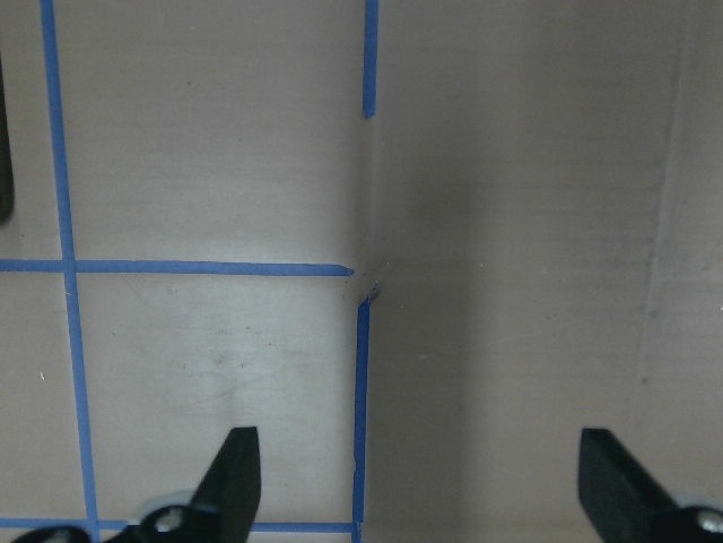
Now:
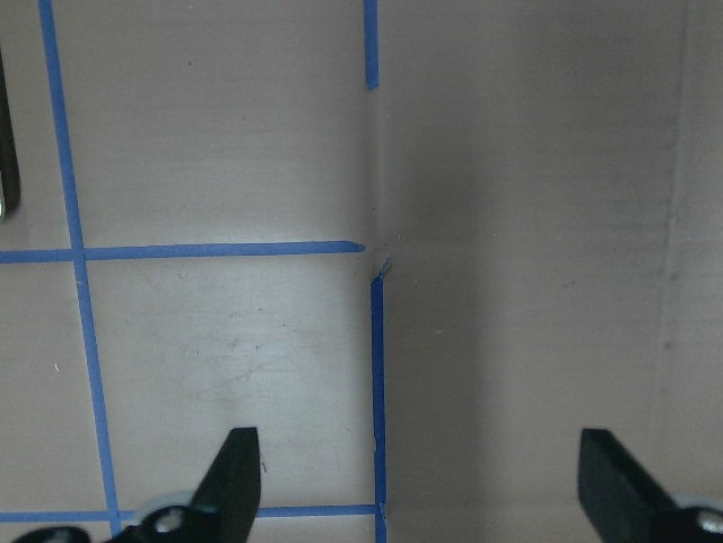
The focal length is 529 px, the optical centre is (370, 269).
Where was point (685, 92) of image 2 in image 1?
[673, 136]
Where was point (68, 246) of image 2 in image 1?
[59, 257]
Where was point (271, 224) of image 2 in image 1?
[263, 245]
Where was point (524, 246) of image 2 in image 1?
[510, 277]
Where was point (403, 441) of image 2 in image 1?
[383, 463]
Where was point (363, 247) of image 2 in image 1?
[352, 271]
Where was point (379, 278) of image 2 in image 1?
[366, 303]
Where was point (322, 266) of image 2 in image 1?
[311, 288]
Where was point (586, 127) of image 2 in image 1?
[576, 165]
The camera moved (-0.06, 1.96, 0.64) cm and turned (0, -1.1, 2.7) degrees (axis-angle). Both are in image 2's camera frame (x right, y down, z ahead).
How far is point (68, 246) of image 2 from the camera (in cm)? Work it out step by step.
In image 1: (59, 257)
Lens distortion: small
With the camera's turn undone = (59, 257) rotated by (0, 1.1, -2.7) degrees = (72, 271)
Parallax in y = 271 - 246 = 25 px
Pixels from centre = 271 - 269 = 2 px
Depth = (focal length * move down - pixels from centre * move ahead) / parallax = (529 * 1.96 - 2 * 0.64) / 25 = (1036.84 - 1.28) / 25 = 1035.56 / 25 = 41.4 cm
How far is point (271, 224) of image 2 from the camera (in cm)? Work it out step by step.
In image 1: (263, 245)
Lens distortion: small
With the camera's turn undone = (263, 245) rotated by (0, 1.1, -2.7) degrees = (273, 250)
Parallax in y = 250 - 224 = 26 px
Pixels from centre = 250 - 269 = -19 px
Depth = (focal length * move down - pixels from centre * move ahead) / parallax = (529 * 1.96 - (-19) * 0.64) / 26 = (1036.84 - (-12.16)) / 26 = 1049 / 26 = 40.3 cm
